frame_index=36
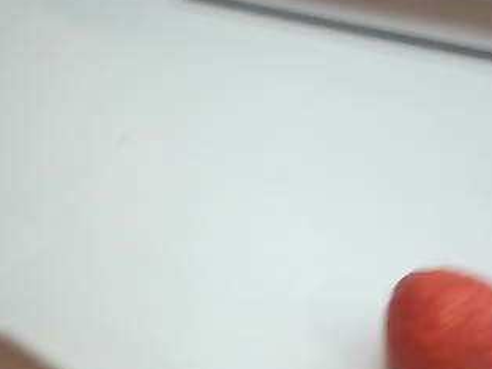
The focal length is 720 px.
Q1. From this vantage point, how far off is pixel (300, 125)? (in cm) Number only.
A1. 61.9

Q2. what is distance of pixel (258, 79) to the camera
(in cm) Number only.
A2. 67.4

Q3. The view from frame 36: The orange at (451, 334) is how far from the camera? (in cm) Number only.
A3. 37.9

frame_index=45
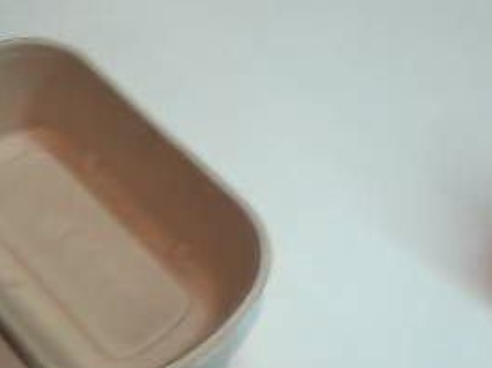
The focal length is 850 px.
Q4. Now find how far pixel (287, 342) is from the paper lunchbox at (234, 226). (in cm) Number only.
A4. 5.9

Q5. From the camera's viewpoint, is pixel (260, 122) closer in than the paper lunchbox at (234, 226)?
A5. no

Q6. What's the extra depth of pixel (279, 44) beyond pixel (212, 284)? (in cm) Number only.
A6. 9.5

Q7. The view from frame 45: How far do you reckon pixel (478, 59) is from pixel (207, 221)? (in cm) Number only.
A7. 19.7

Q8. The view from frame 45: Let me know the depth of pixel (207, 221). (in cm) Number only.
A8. 39.6

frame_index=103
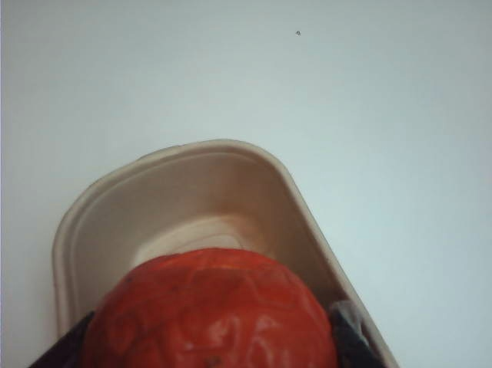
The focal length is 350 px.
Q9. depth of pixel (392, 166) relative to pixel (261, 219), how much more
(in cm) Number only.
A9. 3.1

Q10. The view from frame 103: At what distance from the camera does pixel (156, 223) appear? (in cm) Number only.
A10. 20.7

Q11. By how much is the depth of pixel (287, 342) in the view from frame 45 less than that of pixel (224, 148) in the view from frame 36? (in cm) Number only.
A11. 22.0

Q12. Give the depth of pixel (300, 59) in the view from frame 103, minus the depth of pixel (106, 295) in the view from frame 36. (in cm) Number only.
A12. -21.5

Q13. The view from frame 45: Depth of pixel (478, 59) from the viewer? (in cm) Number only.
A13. 49.4

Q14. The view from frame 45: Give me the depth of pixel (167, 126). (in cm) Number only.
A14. 45.2

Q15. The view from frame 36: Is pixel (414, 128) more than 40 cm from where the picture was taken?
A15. yes

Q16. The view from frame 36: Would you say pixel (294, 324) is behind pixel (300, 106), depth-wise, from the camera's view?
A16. no

